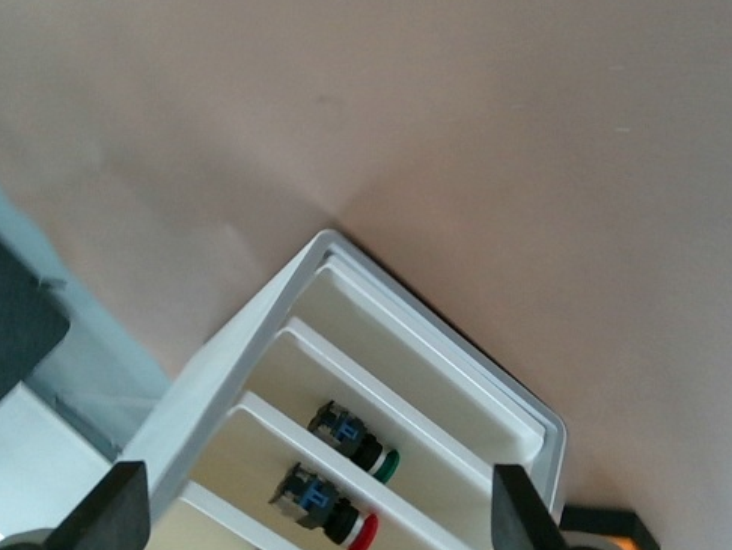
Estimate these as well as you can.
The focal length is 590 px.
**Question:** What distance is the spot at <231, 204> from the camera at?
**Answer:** 50.9 cm

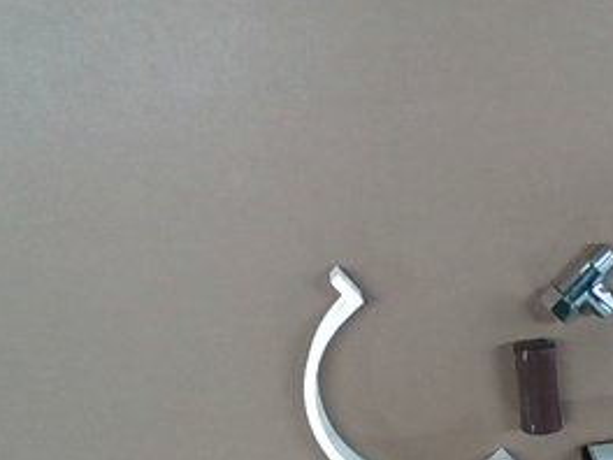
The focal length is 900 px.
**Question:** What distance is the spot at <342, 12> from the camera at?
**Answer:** 59.1 cm

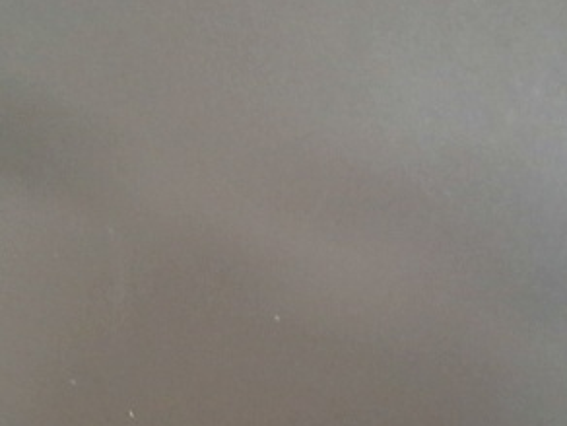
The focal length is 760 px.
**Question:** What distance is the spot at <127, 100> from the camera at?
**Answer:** 36.2 cm

